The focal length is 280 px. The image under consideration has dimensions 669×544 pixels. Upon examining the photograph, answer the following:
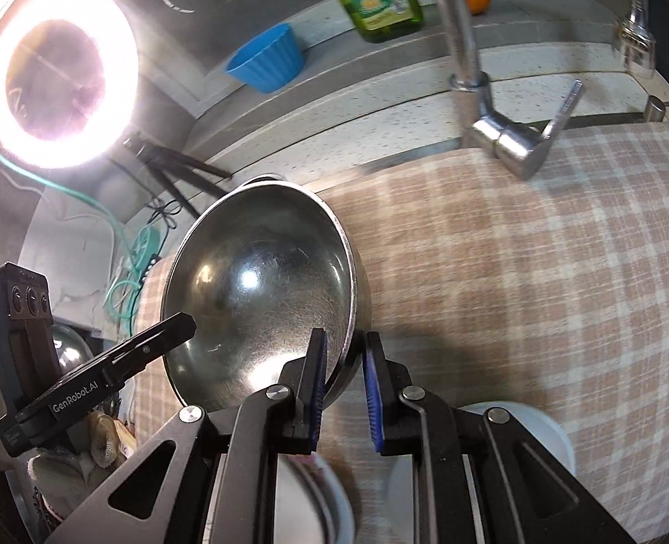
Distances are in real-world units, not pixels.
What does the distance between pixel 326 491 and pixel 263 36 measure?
54.1 cm

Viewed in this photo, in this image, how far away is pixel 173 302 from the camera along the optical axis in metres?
0.17

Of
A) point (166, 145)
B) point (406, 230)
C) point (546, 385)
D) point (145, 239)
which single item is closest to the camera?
point (546, 385)

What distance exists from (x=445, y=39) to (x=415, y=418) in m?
0.37

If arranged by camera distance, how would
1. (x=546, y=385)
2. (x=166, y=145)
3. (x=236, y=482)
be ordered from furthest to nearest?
1. (x=166, y=145)
2. (x=546, y=385)
3. (x=236, y=482)

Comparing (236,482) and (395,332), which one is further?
(395,332)

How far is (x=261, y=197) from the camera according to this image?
0.522 ft

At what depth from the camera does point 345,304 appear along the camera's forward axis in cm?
15.0

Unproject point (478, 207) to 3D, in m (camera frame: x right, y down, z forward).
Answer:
(0.116, -0.052, 0.202)

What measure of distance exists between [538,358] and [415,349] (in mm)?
93

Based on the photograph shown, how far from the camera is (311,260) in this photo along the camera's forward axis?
0.17 meters

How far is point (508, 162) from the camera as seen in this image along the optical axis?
0.18 m

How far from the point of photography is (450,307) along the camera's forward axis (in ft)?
0.63

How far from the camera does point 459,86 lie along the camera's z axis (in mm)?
165

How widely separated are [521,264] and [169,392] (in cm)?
43.8

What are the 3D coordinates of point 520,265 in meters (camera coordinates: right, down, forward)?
(0.136, -0.004, 0.174)

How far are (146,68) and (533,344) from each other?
0.65 metres

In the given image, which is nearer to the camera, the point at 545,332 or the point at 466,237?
the point at 545,332

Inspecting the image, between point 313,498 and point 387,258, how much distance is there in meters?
0.20

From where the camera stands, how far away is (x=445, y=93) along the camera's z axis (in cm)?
29.1

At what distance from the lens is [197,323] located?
0.593 feet

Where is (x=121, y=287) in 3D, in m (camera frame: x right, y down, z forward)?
(-0.538, 0.041, 0.563)
